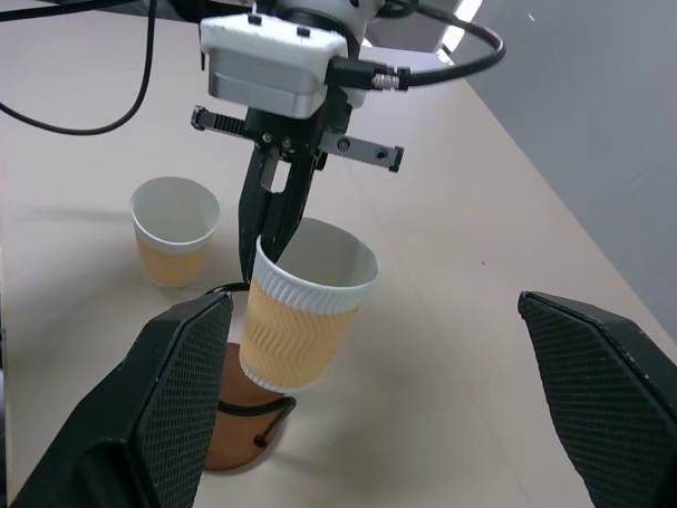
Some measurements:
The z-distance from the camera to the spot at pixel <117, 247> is 42 cm.
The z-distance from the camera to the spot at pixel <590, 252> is 68 cm.
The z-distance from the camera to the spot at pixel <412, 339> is 47 cm.
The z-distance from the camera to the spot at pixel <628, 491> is 7 cm.
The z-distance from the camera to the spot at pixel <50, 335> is 35 cm.
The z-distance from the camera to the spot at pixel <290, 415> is 37 cm.
